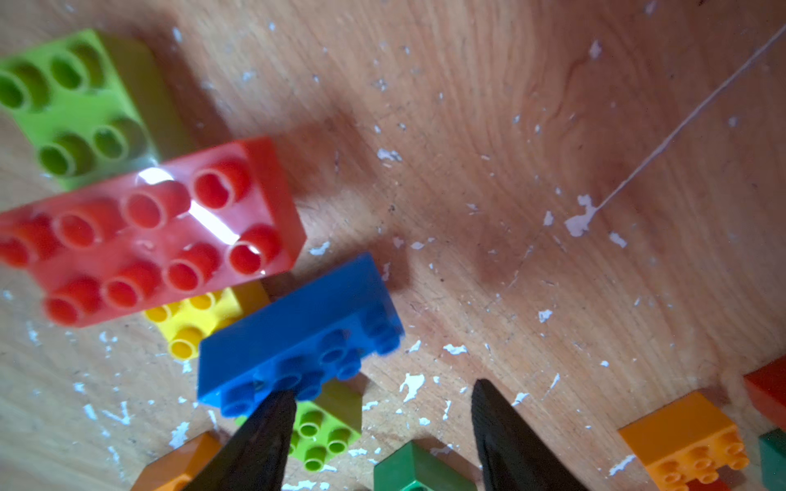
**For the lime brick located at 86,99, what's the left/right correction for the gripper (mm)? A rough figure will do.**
left 79

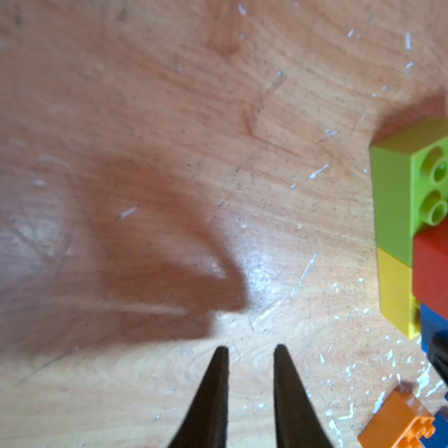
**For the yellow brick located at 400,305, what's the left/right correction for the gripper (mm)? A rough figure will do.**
right 77

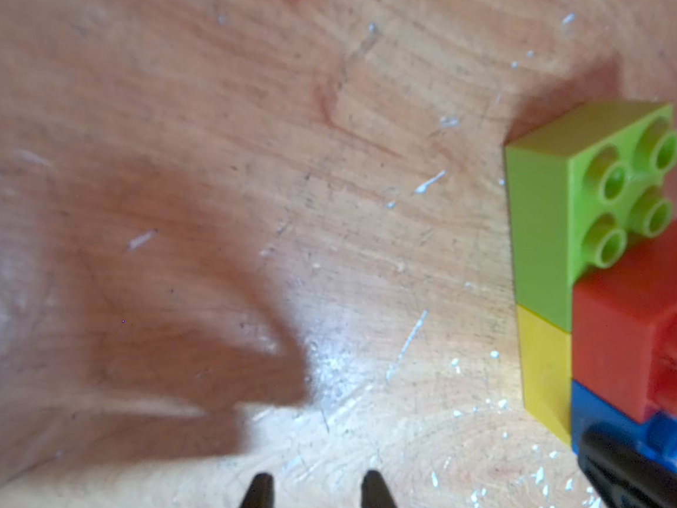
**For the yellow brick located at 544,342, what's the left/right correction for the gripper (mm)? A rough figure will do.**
right 71

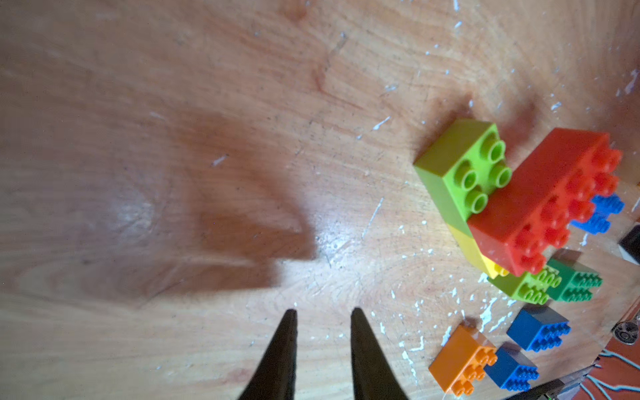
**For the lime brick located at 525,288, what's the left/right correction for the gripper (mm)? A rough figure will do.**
right 148

